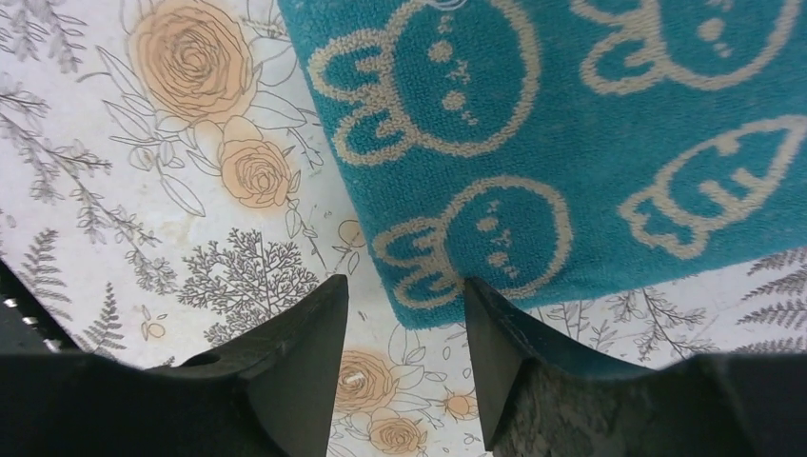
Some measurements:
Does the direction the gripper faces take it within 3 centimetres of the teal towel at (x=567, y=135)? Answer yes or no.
No
